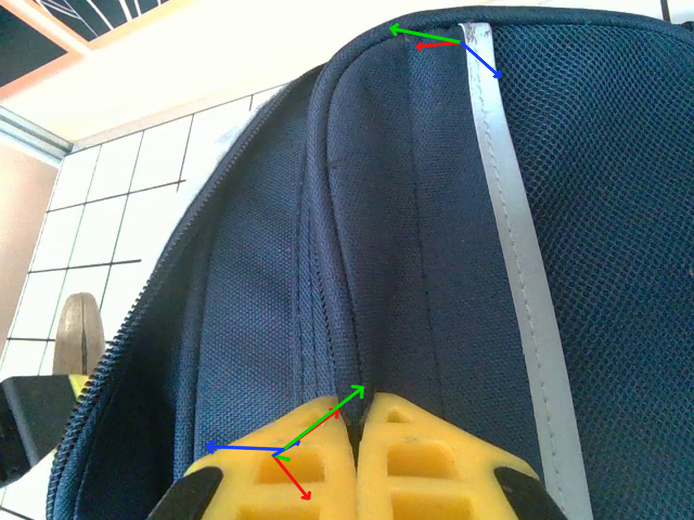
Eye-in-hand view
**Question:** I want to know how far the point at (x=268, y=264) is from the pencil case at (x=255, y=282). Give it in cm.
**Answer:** 0.6 centimeters

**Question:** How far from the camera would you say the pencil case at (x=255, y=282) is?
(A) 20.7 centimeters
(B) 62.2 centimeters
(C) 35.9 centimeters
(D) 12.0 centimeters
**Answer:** D

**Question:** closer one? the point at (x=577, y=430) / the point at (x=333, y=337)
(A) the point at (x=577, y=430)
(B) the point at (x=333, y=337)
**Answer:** B

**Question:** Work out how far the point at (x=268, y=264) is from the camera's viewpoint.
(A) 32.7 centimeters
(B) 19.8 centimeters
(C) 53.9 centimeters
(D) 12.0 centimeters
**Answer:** D

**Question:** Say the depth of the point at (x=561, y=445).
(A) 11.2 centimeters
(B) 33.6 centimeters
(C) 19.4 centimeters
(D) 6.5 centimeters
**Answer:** A

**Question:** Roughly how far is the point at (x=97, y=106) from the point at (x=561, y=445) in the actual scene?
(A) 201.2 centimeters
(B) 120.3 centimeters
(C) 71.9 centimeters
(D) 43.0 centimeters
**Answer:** C

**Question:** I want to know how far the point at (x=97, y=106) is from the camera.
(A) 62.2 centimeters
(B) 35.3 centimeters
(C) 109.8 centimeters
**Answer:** A

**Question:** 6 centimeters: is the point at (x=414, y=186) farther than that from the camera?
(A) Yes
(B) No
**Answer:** A

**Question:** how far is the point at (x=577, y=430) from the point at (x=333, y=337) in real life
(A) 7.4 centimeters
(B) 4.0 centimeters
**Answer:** A

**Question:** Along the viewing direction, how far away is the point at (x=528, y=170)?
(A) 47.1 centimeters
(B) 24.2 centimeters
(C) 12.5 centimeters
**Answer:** C

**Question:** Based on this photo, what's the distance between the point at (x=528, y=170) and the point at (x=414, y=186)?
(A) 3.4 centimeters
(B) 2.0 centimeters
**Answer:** A

